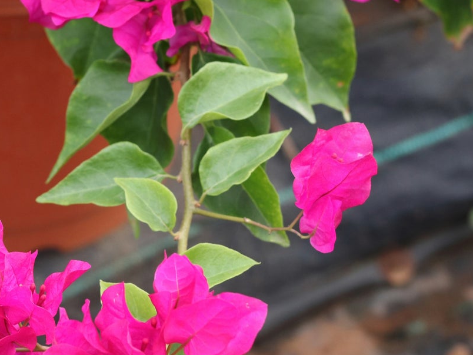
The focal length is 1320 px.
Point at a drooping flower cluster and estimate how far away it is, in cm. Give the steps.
Pixel: (332, 179)
Edges: (312, 244), (353, 122)
Span in the image = √((353 − 312)² + (244 − 122)²) = 129 px
True span ≈ 4.6 cm
Depth = focal length × true span / span in the image = 1320 × 4.6 / 129 = 47.1 cm
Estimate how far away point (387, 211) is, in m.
0.937
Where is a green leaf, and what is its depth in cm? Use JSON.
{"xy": [313, 19], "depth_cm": 56.9}
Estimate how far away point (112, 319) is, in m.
0.446
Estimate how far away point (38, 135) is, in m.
0.806
